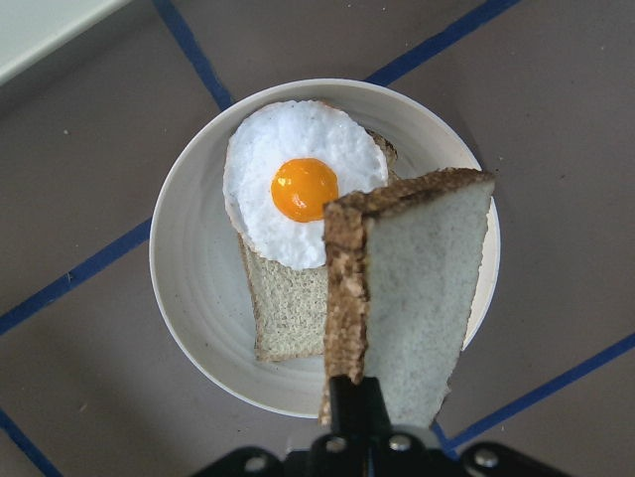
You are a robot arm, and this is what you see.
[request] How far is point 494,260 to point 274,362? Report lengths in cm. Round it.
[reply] Looks like 15 centimeters.
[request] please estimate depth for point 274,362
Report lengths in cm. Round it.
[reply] Approximately 29 centimeters.
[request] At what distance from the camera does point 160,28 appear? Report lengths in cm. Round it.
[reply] Point 160,28 sits about 25 centimeters away.
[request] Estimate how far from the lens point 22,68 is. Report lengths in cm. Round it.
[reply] About 25 centimeters from the camera.
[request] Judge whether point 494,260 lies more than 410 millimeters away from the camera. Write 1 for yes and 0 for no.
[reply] 0
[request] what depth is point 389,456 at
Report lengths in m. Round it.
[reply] About 0.11 meters.
